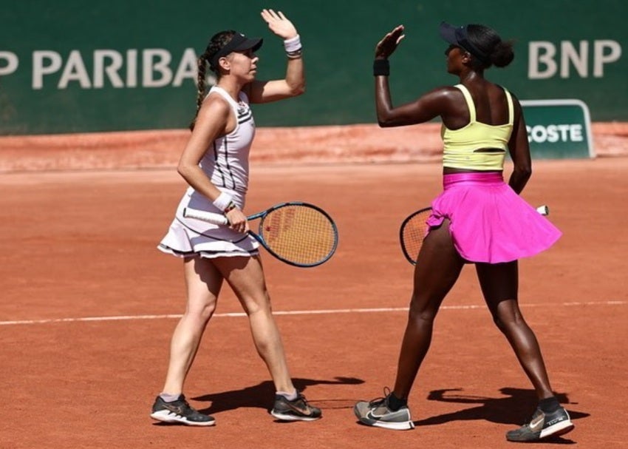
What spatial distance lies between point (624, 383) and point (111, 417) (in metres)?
3.51

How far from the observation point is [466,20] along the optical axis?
43.2 metres

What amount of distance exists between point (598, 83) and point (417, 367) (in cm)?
3041

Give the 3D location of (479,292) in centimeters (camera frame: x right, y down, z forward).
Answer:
(137, 57, 2392)

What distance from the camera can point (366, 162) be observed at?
43.0 m

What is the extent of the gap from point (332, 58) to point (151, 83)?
9.37 feet

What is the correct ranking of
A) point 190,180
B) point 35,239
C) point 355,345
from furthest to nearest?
point 35,239 > point 355,345 > point 190,180

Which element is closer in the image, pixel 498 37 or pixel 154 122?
pixel 498 37

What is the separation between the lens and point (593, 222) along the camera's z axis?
31.7 m

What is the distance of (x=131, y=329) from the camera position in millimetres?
20859

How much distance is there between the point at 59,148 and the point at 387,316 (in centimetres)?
2045

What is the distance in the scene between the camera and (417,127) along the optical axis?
142 feet

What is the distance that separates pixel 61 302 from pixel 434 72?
21155 millimetres

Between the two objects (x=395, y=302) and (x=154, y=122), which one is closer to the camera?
(x=395, y=302)

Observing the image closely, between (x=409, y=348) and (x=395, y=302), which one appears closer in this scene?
(x=409, y=348)

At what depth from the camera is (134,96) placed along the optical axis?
138ft

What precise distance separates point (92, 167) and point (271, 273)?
16237mm

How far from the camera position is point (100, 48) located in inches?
1624

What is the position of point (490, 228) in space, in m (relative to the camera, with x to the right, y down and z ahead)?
(0.89, 0.02, 14.49)

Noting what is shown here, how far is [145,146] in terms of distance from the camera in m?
42.4

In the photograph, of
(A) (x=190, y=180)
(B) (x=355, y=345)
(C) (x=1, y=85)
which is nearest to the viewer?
(A) (x=190, y=180)

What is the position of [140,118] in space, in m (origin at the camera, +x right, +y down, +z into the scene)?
(-2.57, -1.56, 42.41)

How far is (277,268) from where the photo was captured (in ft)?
86.2
